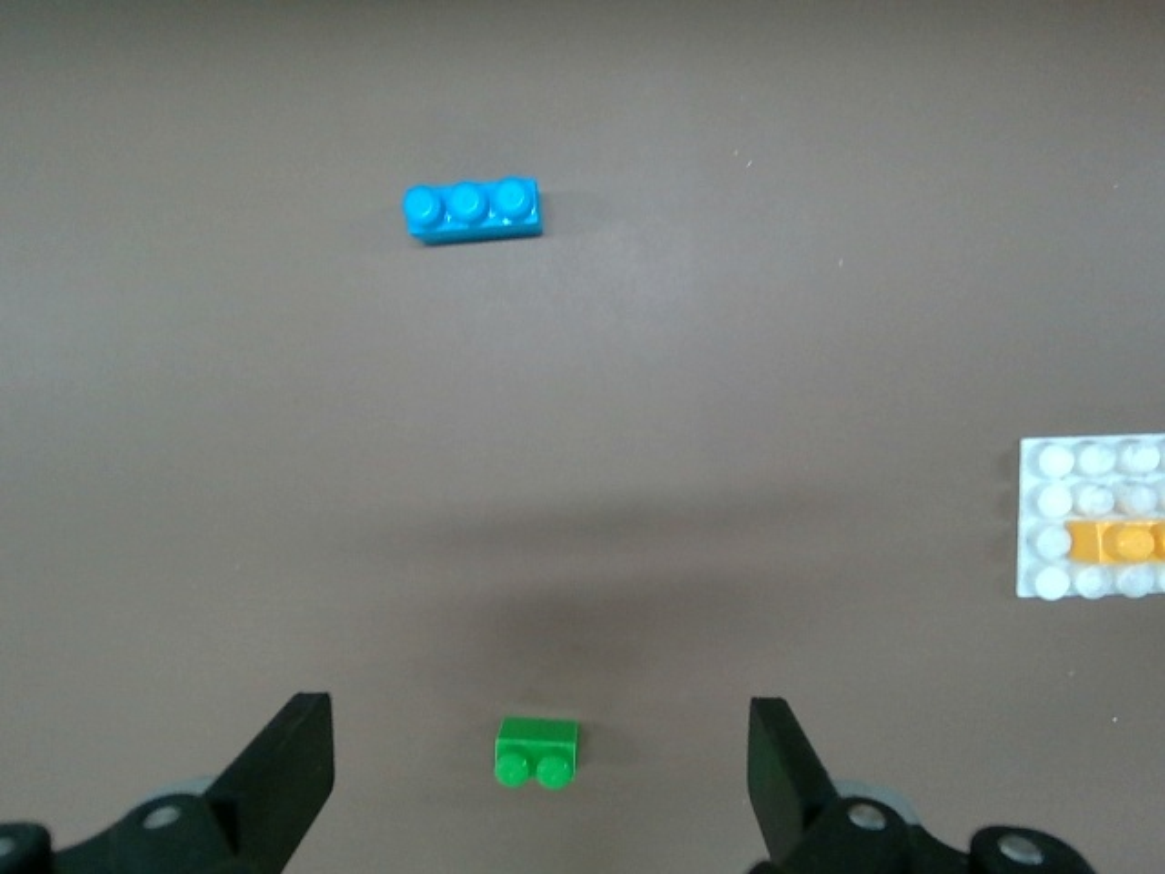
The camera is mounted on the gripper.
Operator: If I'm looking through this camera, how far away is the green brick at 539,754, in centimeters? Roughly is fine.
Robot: approximately 54 cm
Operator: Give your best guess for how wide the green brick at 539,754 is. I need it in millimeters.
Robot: approximately 63 mm
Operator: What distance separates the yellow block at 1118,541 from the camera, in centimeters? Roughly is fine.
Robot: approximately 52 cm
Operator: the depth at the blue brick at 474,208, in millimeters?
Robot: approximately 490 mm
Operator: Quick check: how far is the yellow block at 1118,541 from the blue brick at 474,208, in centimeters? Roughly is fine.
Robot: approximately 53 cm
